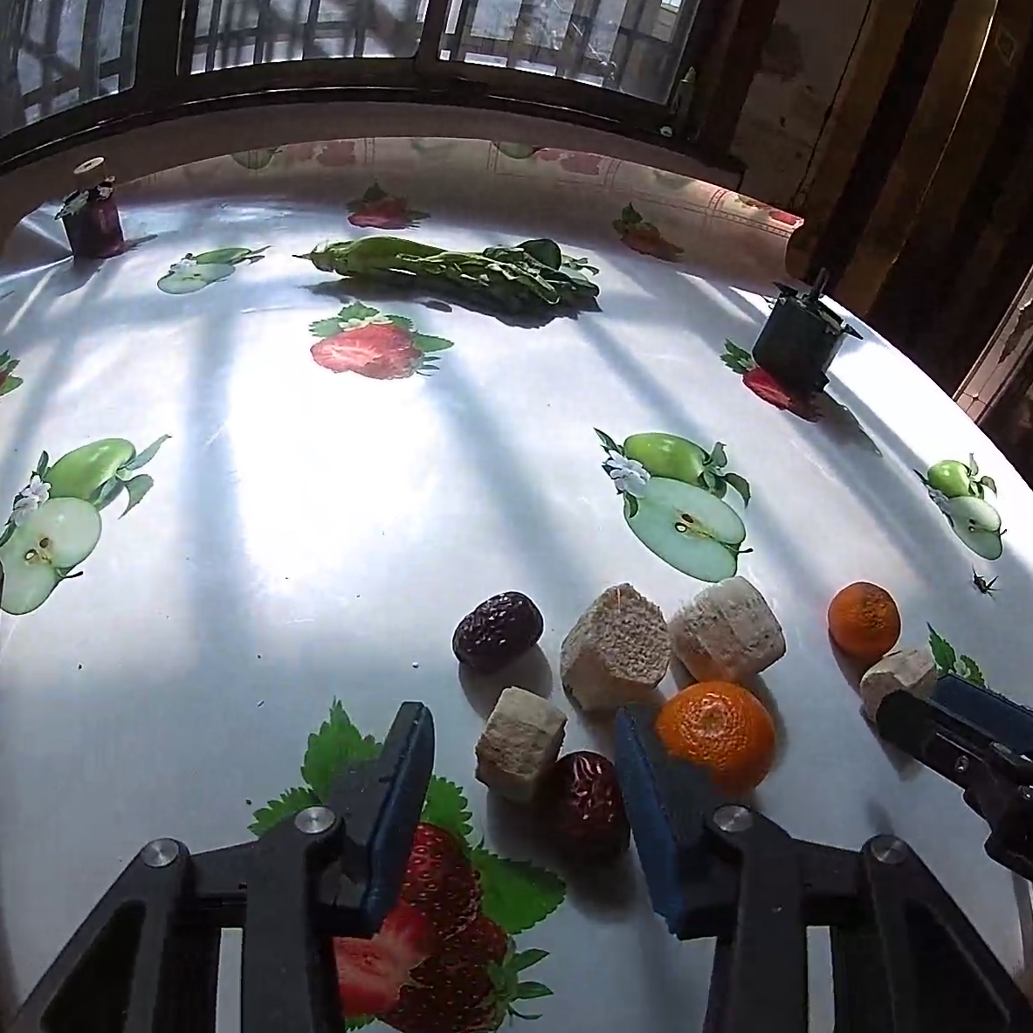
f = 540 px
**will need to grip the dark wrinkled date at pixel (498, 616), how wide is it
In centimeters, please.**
approx. 2 cm

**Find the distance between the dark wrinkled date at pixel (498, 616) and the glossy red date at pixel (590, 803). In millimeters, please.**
approx. 57 mm

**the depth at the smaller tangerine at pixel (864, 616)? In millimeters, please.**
approx. 177 mm

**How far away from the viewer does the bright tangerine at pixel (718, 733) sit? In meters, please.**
approx. 0.13 m

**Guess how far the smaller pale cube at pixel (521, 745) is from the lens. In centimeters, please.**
approx. 12 cm

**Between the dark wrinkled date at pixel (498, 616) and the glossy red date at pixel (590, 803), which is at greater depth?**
the dark wrinkled date

